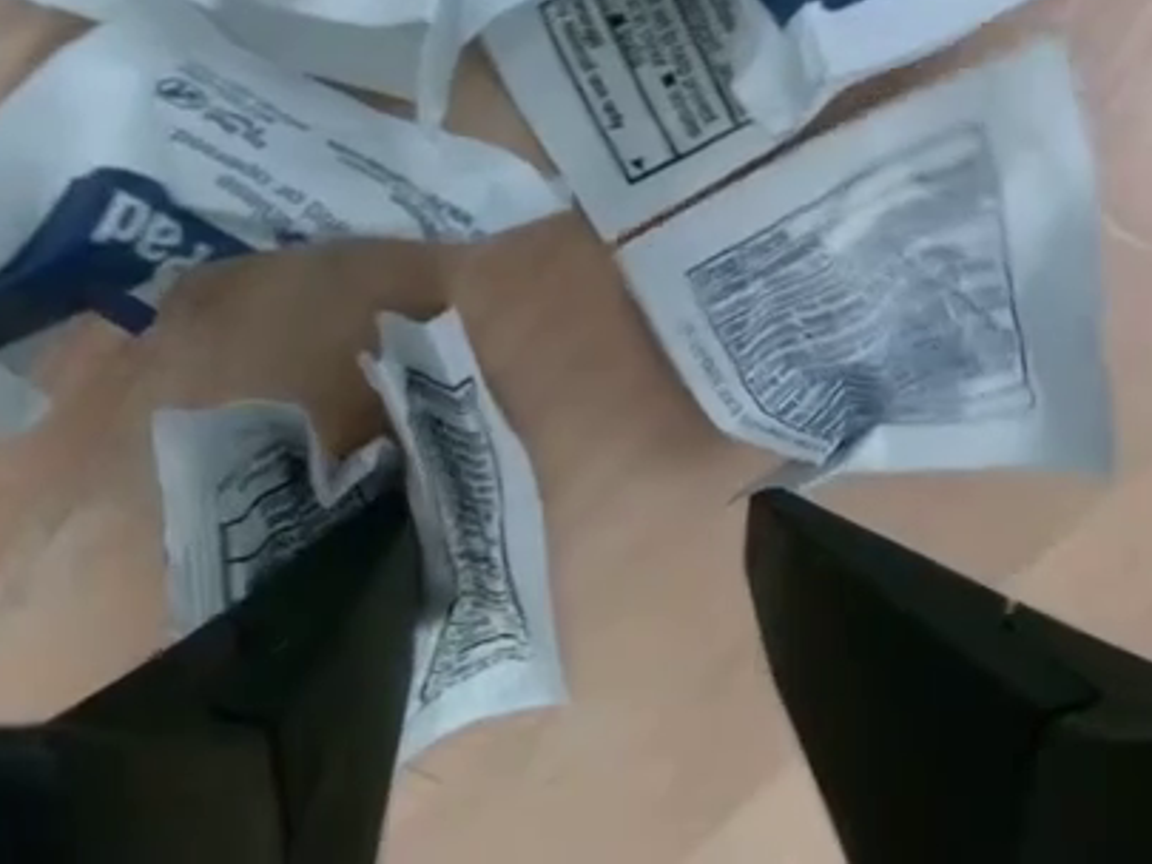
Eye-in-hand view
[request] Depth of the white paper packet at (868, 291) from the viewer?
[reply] About 9.8 cm.
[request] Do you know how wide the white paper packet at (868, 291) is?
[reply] Somewhere near 5.2 cm.
